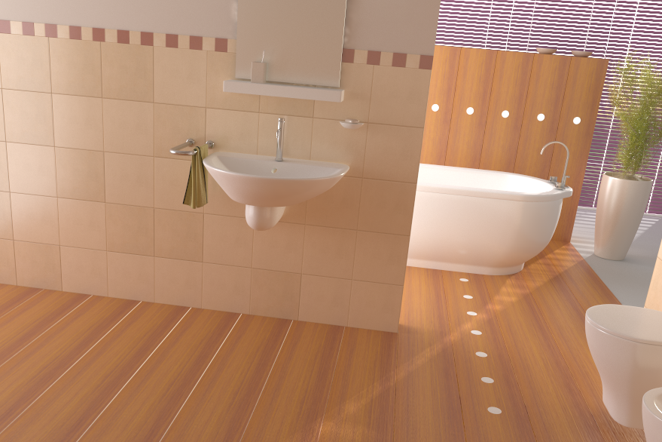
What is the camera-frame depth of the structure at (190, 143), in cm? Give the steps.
Edges: (170, 152), (214, 142)
Actual span across the view ≈ 21.6 cm
Span in the image = √((214 − 170)² + (152 − 142)²) = 45 px
Focal length ≈ 670 px
Depth = focal length × actual span ÷ span in the image = 670 × 21.6 ÷ 45 = 321.6 cm
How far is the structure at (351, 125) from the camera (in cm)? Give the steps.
Edges: (340, 124), (363, 124)
Actual span across the view ≈ 10.9 cm
Span in the image = 363 − 340 = 23 px
Depth = focal length × actual span ÷ span in the image = 670 × 10.9 ÷ 23 = 317.5 cm
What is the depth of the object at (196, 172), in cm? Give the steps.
Edges: (206, 143), (193, 208)
Actual span across the view ≈ 31.9 cm
Span in the image = √((206 − 193)² + (208 − 143)²) = 66 px
Depth = focal length × actual span ÷ span in the image = 670 × 31.9 ÷ 66 = 323.8 cm
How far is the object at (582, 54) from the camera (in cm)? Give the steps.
Edges: (571, 52), (591, 53)
Actual span across the view ≈ 16.1 cm
Span in the image = √((591 − 571)² + (53 − 52)²) = 20 px
Depth = focal length × actual span ÷ span in the image = 670 × 16.1 ÷ 20 = 539.4 cm
